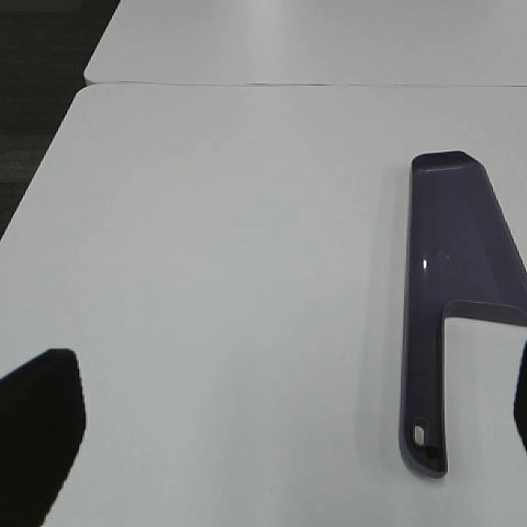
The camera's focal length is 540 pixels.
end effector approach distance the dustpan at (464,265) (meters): 0.371
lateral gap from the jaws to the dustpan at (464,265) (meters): right: 0.164
